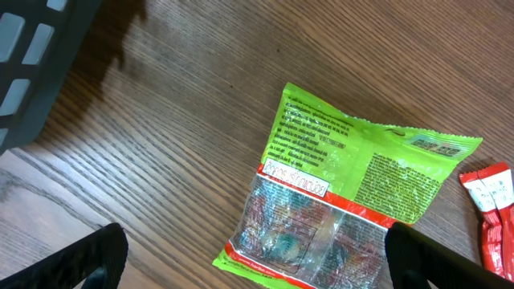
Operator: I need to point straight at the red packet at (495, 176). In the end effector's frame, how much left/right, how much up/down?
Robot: Right: 7.4 in, down: 1.5 in.
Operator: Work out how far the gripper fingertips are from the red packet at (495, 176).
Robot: 8.5 in.
